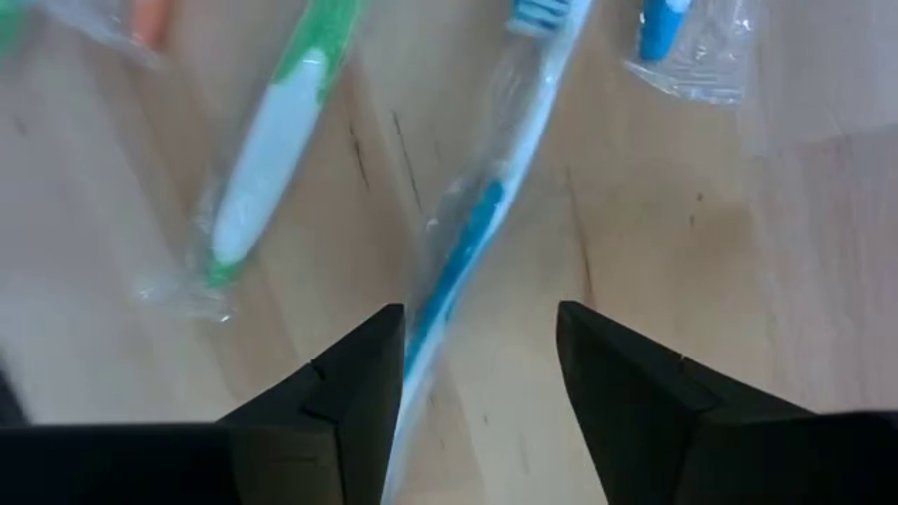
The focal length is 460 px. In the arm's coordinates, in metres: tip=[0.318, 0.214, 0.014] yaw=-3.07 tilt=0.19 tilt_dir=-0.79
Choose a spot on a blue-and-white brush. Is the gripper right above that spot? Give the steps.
Blue-and-white brush: pixel (470, 240)
Spot straight below the gripper: (492, 295)
Gap right in the picture ≈ -0.006 m
Gap up in the picture ≈ 0.017 m
Picture right, in the arm's axes = (cos(yaw), sin(yaw)) = (cos(-3.07), sin(-3.07)) = (-0.997, -0.072)
Picture up, in the arm's axes = (-sin(yaw), cos(yaw)) = (0.072, -0.997)
Move = gap right × picture right + gap up × picture up = -0.006 × (-0.997, -0.072) + 0.017 × (0.072, -0.997) = (0.007, -0.017) m
New position = tip + move = (0.318, 0.214) + (0.007, -0.017) = (0.325, 0.197) m
Distance to move = √(0.007² + (-0.017)²) = 0.018 m
Lined up (within 0.02 m)? 0.018 < 0.02, so yes
